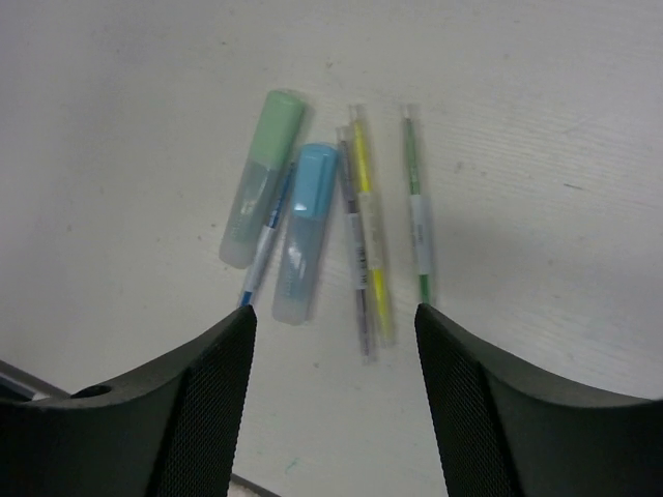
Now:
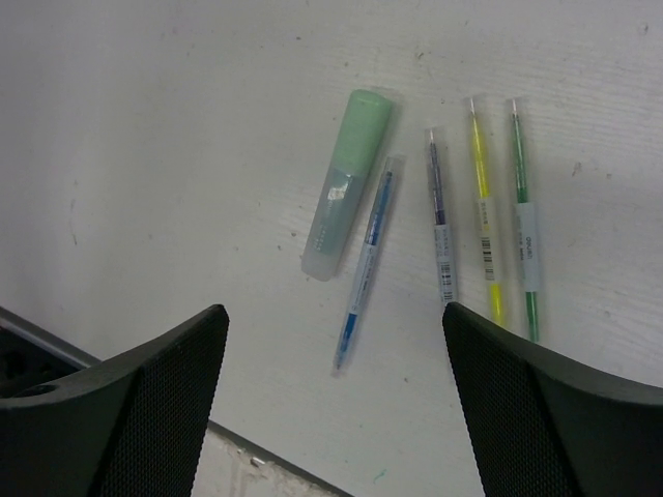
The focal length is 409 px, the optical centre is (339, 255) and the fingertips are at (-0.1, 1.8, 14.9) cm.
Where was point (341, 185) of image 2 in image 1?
[258, 177]
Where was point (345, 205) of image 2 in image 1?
[261, 195]
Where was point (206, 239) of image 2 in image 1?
[128, 231]
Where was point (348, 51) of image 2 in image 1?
[268, 57]
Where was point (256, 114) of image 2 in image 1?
[182, 110]
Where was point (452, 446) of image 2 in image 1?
[356, 430]
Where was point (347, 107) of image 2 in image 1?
[264, 105]
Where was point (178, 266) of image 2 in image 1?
[98, 259]
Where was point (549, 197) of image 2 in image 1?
[437, 190]
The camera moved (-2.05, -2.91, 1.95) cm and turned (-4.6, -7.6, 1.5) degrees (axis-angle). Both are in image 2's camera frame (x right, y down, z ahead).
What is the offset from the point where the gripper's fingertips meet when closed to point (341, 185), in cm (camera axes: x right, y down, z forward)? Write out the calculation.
Same point in image 1: (258, 177)
Lens distortion: small
Corrected for the turn = (258, 177) rotated by (4.6, 7.6, -1.5) degrees = (310, 145)
Disparity in y = 145 − 185 = -40 px
Pixels from centre = 145 − 255 = -110 px
Depth = (focal length × move down − pixels from centre × move ahead) / disparity = (409 × (-2.91) − (-110) × 1.95) / (-40) = (-1190.19 − (-214.5)) / (-40) = -975.69 / (-40) = 24.4 cm
Right of the camera = (x − centre x) × depth / focal length = (341 − 339) × 24.4 / 409 = 0.1 cm
Down from the camera = (y − centre y) × depth / focal length = (185 − 255) × 24.4 / 409 = -4.2 cm
From the fingertips = (right, down, depth) − fingertips = (0.1, -4.2, 24.4) − (-0.1, 1.8, 14.9) = (0.2, -6.0, 9.5) cm
If I closed now, would that point be between the fingertips? no
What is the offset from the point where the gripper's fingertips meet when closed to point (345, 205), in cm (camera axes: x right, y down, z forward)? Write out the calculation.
Same point in image 1: (261, 195)
Lens distortion: small
Corrected for the turn = (261, 195) rotated by (4.6, 7.6, -1.5) degrees = (313, 164)
Disparity in y = 164 − 205 = -41 px
Pixels from centre = 164 − 255 = -91 px
Depth = (focal length × move down − pixels from centre × move ahead) / disparity = (409 × (-2.91) − (-91) × 1.95) / (-41) = (-1190.19 − (-177.45)) / (-41) = -1012.74 / (-41) = 24.7 cm
Right of the camera = (x − centre x) × depth / focal length = (345 − 339) × 24.7 / 409 = 0.4 cm
Down from the camera = (y − centre y) × depth / focal length = (205 − 255) × 24.7 / 409 = -3.0 cm
From the fingertips = (right, down, depth) − fingertips = (0.4, -3.0, 24.7) − (-0.1, 1.8, 14.9) = (0.5, -4.8, 9.8) cm
If I closed now, would that point be between the fingertips? no
